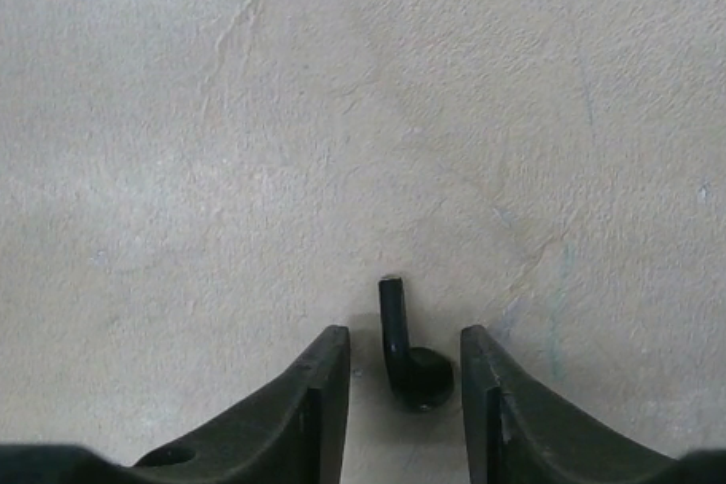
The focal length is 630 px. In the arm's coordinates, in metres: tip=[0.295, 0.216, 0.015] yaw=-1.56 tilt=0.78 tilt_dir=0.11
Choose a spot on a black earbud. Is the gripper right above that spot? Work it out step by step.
Black earbud: at (419, 370)
Spot straight below the gripper: (405, 339)
Gap right in the picture ≈ 0.003 m
Gap up in the picture ≈ -0.006 m
Picture right, in the arm's axes = (cos(yaw), sin(yaw)) = (cos(-1.56), sin(-1.56)) = (0.011, -1.000)
Picture up, in the arm's axes = (-sin(yaw), cos(yaw)) = (1.000, 0.011)
Move = gap right * picture right + gap up * picture up = 0.003 * (0.011, -1.000) + (-0.006) * (1.000, 0.011) = (-0.006, -0.003) m
Goal = tip + move = (0.295, 0.216) + (-0.006, -0.003) = (0.289, 0.213) m
Length of the move = sqrt((-0.006)^2 + (-0.003)^2) = 0.007 m
Lined up (within 0.02 m)? 0.007 < 0.02, so yes
